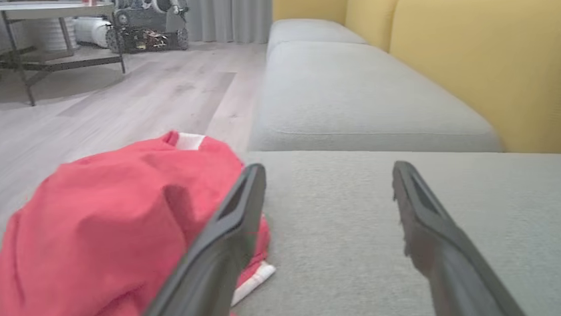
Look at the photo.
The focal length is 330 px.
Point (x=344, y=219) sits 0.33 m from the camera.
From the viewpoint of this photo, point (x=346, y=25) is 2.65 m away.
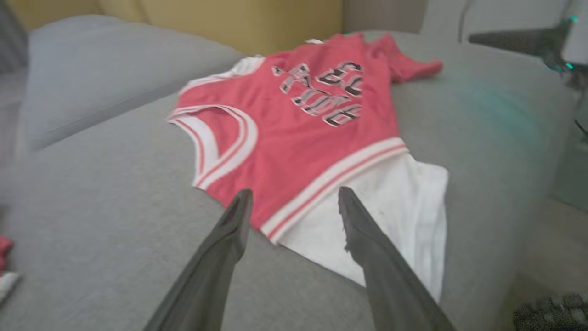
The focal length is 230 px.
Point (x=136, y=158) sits 0.23 m from the camera.
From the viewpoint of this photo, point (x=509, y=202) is 0.20 m away.
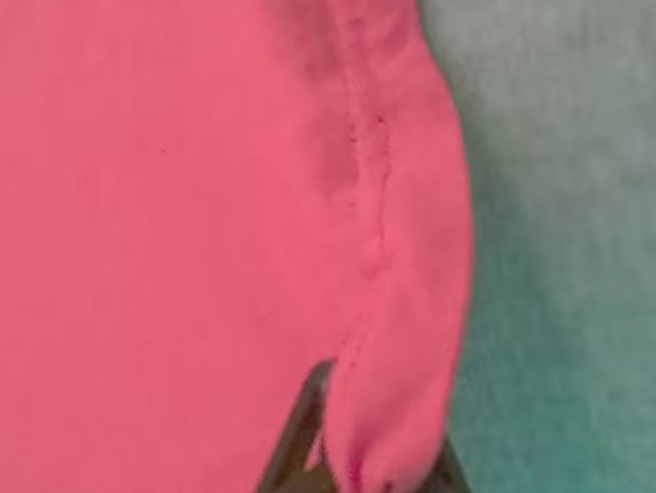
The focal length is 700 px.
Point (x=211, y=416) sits 0.13 m from the camera.
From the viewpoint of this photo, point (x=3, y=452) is 0.15 m away.
